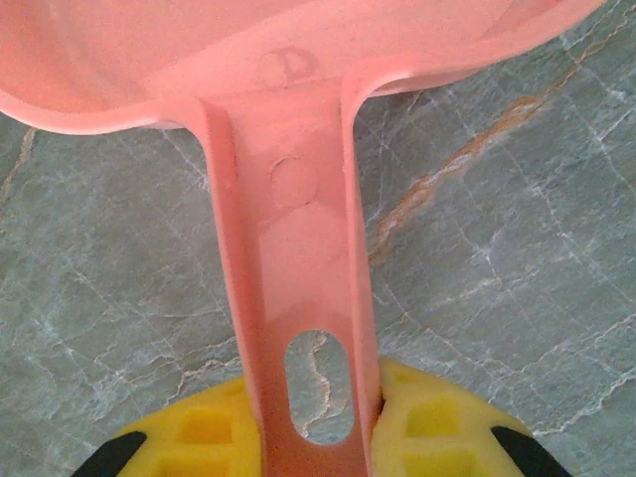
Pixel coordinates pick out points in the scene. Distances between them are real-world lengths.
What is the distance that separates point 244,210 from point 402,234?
0.049 metres

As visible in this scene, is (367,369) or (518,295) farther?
(518,295)

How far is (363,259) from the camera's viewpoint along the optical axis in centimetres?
7.2

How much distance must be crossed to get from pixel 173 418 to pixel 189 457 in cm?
1.1

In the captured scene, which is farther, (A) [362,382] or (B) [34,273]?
(B) [34,273]

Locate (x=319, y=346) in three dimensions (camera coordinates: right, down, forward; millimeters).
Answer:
(2, 32, 118)

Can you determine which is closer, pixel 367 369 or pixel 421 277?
pixel 367 369

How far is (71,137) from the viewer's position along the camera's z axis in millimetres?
108

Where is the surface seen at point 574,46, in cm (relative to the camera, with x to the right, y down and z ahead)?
(6.3, -4.7, 9.4)

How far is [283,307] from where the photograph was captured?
8.0cm

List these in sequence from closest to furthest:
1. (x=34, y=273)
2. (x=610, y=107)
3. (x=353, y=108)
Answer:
(x=353, y=108) < (x=610, y=107) < (x=34, y=273)

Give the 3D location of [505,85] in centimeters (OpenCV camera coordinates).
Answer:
(4.8, -3.8, 9.7)

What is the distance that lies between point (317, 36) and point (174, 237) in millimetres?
67

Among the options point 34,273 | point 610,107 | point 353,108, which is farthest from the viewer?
point 34,273

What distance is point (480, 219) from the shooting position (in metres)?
0.106

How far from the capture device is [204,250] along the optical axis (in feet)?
0.373

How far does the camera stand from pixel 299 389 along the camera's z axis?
0.122 metres

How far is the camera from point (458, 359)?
116mm

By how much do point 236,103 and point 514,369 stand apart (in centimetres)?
10.7

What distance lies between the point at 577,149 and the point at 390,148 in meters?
0.048

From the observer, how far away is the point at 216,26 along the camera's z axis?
0.098 metres

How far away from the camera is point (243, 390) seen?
0.079m
